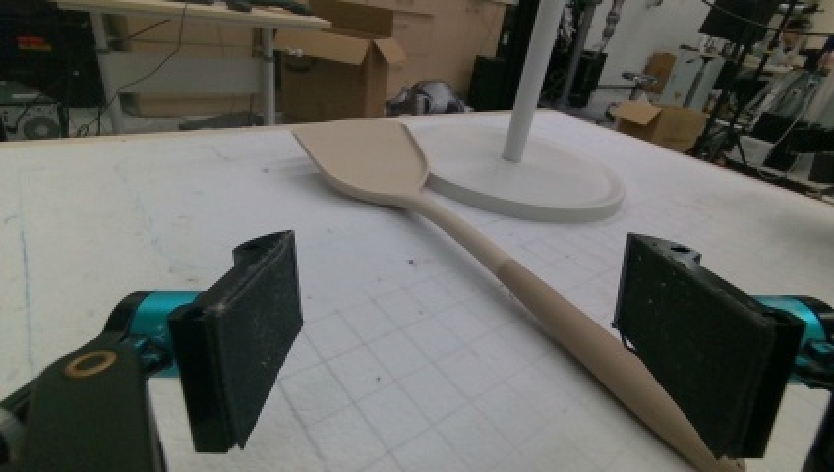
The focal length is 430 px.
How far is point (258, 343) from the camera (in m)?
0.079
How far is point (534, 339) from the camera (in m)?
0.208
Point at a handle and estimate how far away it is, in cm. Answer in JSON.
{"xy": [614, 366], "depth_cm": 17.8}
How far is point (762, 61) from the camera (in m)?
2.786
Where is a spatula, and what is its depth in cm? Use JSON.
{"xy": [366, 154], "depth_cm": 33.9}
